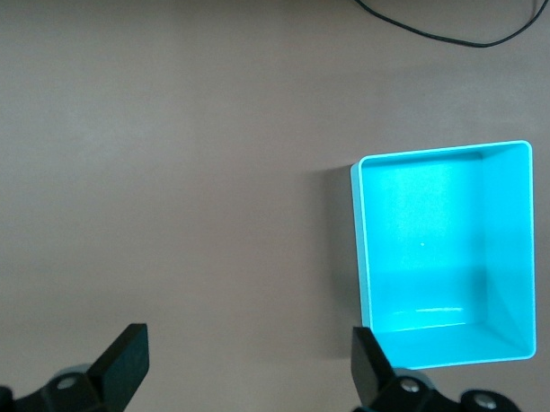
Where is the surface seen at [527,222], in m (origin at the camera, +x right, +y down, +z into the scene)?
(0.365, 0.023, 0.495)

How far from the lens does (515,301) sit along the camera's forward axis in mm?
537

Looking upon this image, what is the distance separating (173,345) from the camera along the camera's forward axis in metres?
0.613

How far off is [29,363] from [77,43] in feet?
1.846

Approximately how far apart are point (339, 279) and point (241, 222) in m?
0.195

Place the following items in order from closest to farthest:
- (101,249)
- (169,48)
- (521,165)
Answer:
(521,165), (169,48), (101,249)

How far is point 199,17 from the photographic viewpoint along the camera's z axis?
55.3 cm

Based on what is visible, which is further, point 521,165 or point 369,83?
point 369,83

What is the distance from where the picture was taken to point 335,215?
58.6cm

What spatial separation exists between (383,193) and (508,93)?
259 mm

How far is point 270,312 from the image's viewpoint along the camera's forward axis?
60.5 centimetres

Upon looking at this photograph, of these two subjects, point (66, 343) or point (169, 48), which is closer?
point (169, 48)

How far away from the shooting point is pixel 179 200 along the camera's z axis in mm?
585

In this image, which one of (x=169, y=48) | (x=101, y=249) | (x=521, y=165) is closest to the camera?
(x=521, y=165)

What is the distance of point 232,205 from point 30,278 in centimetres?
37.8

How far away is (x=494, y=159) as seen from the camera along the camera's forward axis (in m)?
0.545

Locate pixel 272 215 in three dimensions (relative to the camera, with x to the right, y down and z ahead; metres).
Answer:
(-0.004, 0.017, 0.587)

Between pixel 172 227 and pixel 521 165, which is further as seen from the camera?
pixel 172 227

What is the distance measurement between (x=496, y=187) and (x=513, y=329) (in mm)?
229

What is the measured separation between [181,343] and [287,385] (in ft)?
0.669

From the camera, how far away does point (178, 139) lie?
57.4cm

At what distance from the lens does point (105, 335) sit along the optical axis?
0.612m

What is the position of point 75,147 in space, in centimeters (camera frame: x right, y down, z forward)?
(-33.4, -9.7, 57.7)
